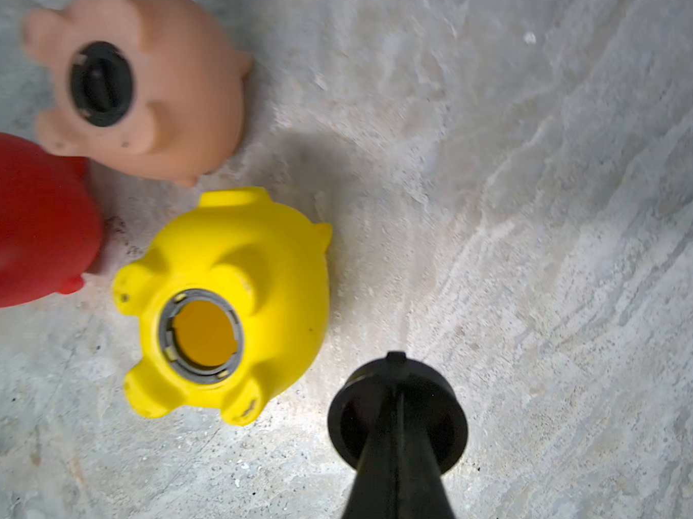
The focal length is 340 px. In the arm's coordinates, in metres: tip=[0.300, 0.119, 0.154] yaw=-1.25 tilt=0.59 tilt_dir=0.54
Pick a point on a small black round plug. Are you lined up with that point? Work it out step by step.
Small black round plug: pixel (347, 423)
Where the gripper would land: (422, 323)
Error right in the image ≈ -0.011 m
Error up in the image ≈ -0.001 m
Image right, in the arm's axes = (cos(yaw), sin(yaw)) = (cos(-1.25), sin(-1.25)) = (0.315, -0.949)
Image up, in the arm's axes = (-sin(yaw), cos(yaw)) = (0.949, 0.315)
Move = error right × image right + error up × image up = -0.011 × (0.315, -0.949) + (-0.001) × (0.949, 0.315) = (-0.004, 0.010) m
New position = tip + move = (0.300, 0.119) + (-0.004, 0.010) = (0.296, 0.129) m
Distance to move = √((-0.004)² + 0.010²) = 0.011 m
Lined up (within 0.02 m)? 0.011 < 0.02, so yes
